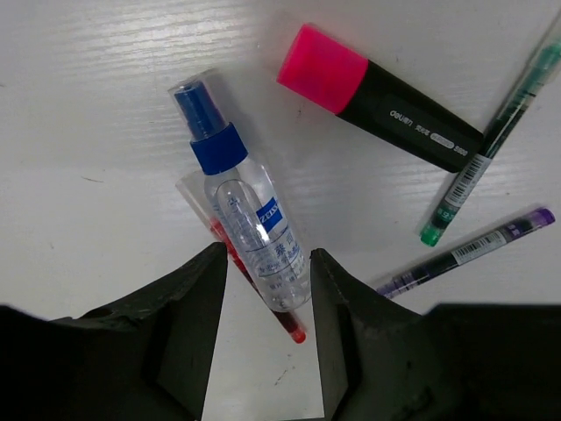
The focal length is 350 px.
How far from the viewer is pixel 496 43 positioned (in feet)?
0.508

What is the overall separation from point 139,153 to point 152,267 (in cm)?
7.5

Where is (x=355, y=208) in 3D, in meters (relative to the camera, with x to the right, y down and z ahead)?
(0.043, -0.003, 0.197)

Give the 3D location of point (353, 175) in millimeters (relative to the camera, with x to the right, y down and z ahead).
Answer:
(40, -20, 187)

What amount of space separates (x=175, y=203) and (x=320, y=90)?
9.9 cm

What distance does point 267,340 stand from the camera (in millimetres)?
251

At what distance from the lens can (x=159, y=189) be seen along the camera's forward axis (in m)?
0.188

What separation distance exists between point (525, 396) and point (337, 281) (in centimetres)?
7.0

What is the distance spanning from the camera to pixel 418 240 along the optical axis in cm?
21.0

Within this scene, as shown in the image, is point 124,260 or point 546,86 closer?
point 546,86

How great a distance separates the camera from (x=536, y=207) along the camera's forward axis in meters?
0.200

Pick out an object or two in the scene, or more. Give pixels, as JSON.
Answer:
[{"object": "clear bottle", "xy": [251, 219]}]

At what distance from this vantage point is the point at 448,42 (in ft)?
0.507

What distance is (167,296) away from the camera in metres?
0.086

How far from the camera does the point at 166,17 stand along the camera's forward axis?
0.480ft

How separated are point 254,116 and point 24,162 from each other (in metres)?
0.123

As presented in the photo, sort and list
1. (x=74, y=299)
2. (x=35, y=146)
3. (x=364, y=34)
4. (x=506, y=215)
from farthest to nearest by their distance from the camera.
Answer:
1. (x=74, y=299)
2. (x=506, y=215)
3. (x=35, y=146)
4. (x=364, y=34)

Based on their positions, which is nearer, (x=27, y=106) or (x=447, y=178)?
(x=27, y=106)
